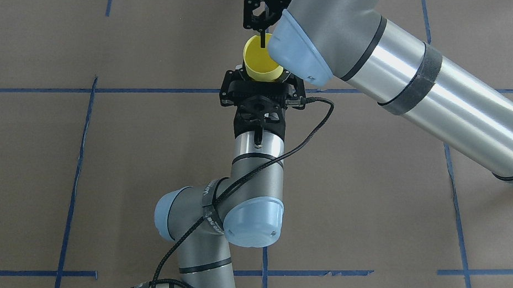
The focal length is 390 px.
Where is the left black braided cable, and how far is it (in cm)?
(162, 256), 76.4 cm
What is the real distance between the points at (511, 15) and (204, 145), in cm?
83.2
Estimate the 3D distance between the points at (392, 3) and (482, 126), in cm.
68.6
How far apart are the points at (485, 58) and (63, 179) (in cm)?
100.4
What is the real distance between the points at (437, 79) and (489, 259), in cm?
55.8
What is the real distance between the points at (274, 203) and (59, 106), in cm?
64.4
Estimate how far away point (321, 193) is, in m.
0.81
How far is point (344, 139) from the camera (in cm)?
85.7
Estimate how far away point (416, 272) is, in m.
0.76
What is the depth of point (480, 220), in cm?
79.5
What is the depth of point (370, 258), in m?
0.77
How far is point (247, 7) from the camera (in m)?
0.55
